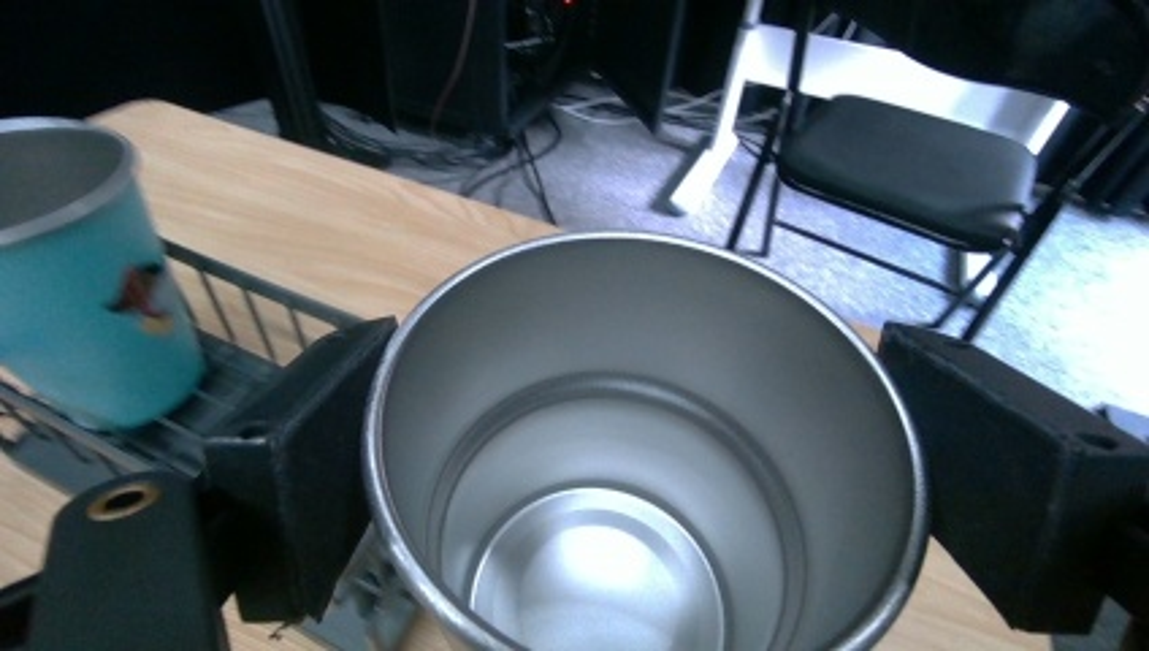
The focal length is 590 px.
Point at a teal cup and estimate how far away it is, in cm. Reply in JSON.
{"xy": [101, 356], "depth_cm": 23.0}
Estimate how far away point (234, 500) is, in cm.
6.2
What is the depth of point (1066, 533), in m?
0.062
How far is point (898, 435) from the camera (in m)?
0.079
